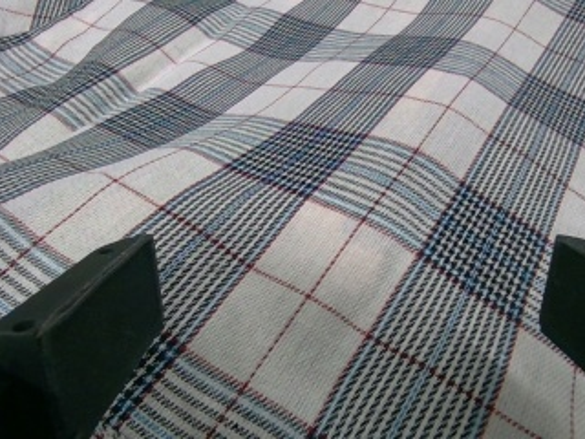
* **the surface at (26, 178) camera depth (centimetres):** 13.6
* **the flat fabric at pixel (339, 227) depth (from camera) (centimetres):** 12.2
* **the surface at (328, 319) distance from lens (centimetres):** 10.9
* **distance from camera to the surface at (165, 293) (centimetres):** 11.0
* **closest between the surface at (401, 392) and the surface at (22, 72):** surface at (401, 392)
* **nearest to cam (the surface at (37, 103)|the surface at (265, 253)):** surface at (265, 253)
